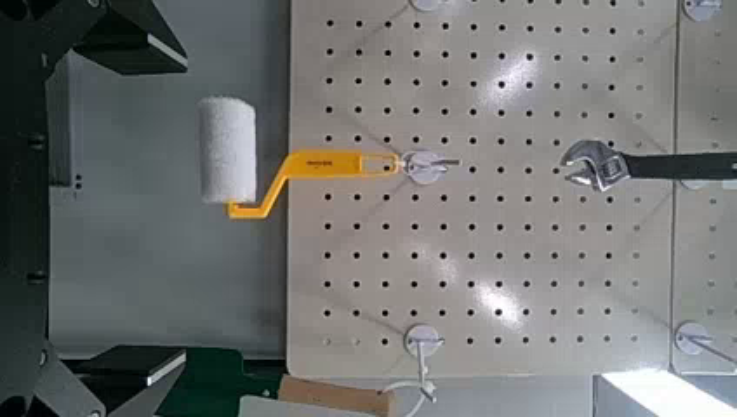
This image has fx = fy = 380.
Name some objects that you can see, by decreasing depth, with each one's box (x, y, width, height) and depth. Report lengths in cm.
white hook: [674, 321, 63, 46], 39.0 cm
white pegboard: [673, 2, 64, 372], 38.9 cm
white pegboard: [289, 0, 387, 377], 38.2 cm
white hook: [402, 151, 59, 35], 37.4 cm
yellow paint roller: [200, 97, 202, 122], 28.2 cm

